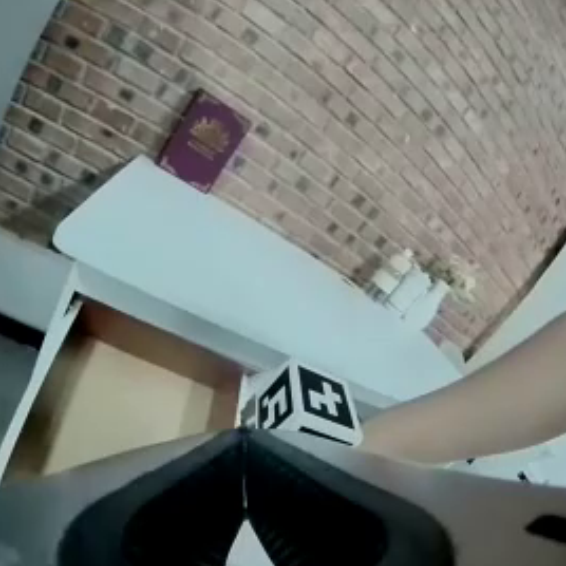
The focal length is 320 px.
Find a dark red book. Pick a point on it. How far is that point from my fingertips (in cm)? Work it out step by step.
Where the fingertips would meet: at (258, 424), depth ≈ 11.0 cm
Dark red book: at (210, 131), depth ≈ 75.4 cm
Forward = object depth − fingertip depth = 75.4 − 11.0 = 64.4 cm
Right of the fingertips ≈ -7.4 cm
Down from the fingertips ≈ -41.5 cm
Distance = √(forward² + right² + down²) = √(64.4² + (-7.4)² + (-41.5)²) = 77.0 cm
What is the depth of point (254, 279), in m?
0.54
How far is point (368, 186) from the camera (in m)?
0.94
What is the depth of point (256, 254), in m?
0.66
